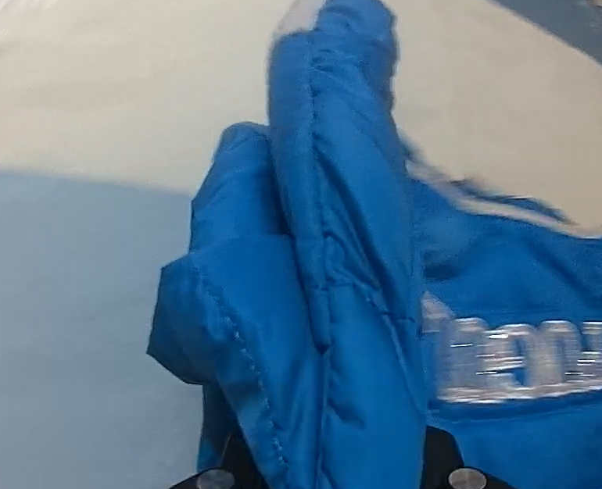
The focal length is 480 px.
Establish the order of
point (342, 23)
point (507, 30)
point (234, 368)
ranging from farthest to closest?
1. point (507, 30)
2. point (342, 23)
3. point (234, 368)

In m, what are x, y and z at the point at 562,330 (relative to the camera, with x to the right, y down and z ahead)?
(0.175, 0.057, 0.285)

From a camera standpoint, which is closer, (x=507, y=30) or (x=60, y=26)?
(x=60, y=26)

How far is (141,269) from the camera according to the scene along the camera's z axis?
24.0cm

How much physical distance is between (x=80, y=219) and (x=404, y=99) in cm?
25.8

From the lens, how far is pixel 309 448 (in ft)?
0.26

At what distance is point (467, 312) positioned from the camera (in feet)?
0.88

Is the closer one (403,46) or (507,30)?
(403,46)

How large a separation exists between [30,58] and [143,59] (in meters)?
0.08

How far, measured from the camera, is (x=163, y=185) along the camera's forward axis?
262 mm

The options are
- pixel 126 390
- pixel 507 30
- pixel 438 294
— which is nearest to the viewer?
pixel 126 390

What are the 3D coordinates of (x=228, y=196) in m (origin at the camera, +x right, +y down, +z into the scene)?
(-0.016, -0.011, 0.107)

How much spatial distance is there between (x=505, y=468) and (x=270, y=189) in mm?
223

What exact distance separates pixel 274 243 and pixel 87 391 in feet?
0.53

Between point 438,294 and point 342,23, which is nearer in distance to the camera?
point 342,23

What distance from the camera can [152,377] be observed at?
22.2cm

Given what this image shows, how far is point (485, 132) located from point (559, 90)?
18.9 centimetres

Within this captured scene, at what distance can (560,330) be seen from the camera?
0.28m

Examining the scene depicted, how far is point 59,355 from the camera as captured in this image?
20.9cm

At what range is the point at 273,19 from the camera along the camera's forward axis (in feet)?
1.13

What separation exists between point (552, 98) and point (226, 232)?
504mm

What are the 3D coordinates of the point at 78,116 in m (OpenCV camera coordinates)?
(-0.133, -0.077, 0.257)

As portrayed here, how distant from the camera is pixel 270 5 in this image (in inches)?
13.72
